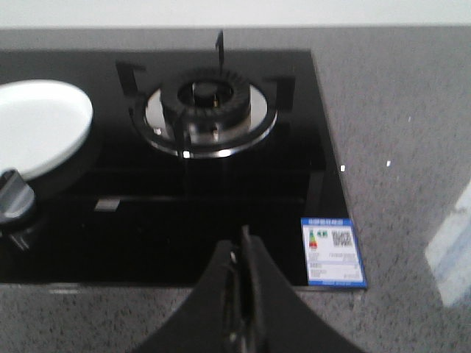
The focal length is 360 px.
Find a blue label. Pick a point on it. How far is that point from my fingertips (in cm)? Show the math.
Where the fingertips would meet: at (242, 267), depth ≈ 11.7 cm
Blue label: at (333, 252), depth ≈ 31.5 cm
Ahead = object depth - fingertip depth = 31.5 - 11.7 = 19.8 cm
Right of the fingertips ≈ 8.3 cm
Down from the fingertips ≈ 4.1 cm
Distance = sqrt(ahead^2 + right^2 + down^2) = sqrt(19.8^2 + 8.3^2 + 4.1^2) = 21.9 cm
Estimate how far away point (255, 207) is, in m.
0.35
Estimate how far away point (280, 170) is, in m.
0.39
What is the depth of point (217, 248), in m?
0.11
